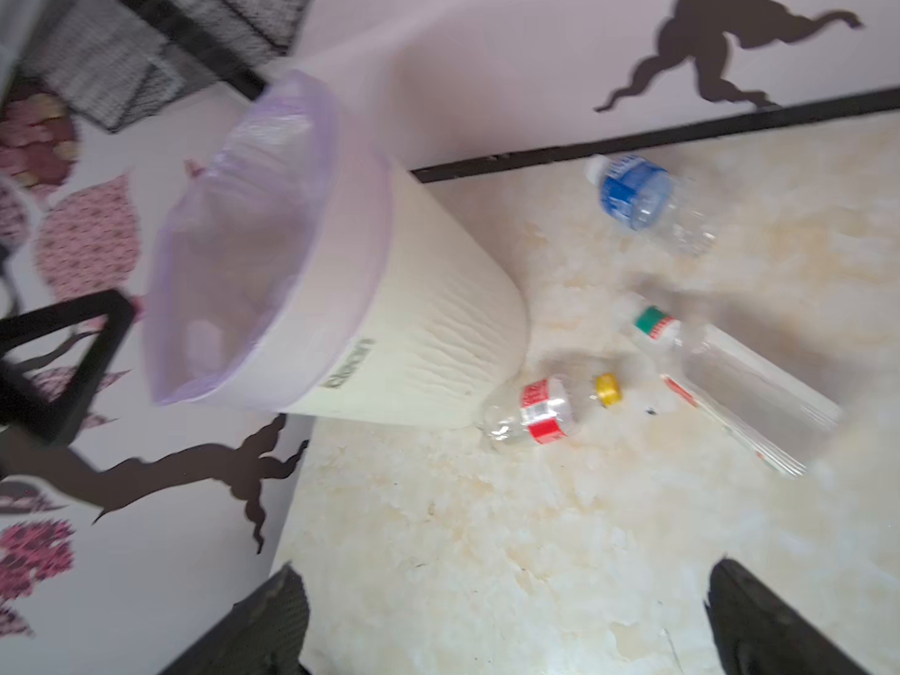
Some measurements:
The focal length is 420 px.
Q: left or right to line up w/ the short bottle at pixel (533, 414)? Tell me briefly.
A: The short bottle at pixel (533, 414)? right.
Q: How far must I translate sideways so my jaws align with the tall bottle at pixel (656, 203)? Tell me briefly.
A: About 166mm to the right, I think.
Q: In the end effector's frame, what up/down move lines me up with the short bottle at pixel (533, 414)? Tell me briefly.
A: Shift 156mm down.
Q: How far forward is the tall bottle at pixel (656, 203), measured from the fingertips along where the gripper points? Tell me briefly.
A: Estimated 399mm.
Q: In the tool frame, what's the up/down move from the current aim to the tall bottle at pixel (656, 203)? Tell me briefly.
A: Looks like 17mm up.
